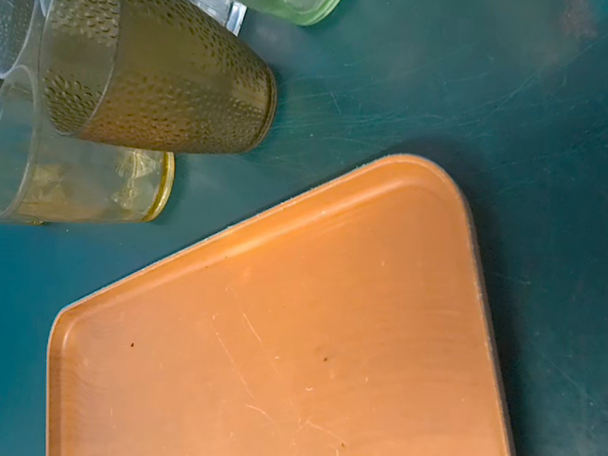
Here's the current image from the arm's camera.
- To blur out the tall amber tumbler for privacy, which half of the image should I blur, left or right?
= left
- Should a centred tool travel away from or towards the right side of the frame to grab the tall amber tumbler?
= away from
